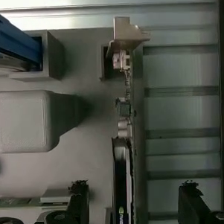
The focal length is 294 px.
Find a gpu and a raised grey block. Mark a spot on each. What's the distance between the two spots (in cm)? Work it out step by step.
Gpu: pixel (124, 170), depth: about 19.9 cm
Raised grey block: pixel (29, 119), depth: about 13.3 cm
Difference in the image plane: about 5.8 cm
Depth difference = 19.9 - 13.3 = 6.6 cm
Distance = sqrt(difference in the image plane^2 + depth difference^2) = sqrt(5.8^2 + 6.6^2) = 8.8 cm
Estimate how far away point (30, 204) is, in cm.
25.5
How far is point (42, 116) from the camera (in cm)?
13.4
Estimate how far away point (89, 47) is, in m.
0.273
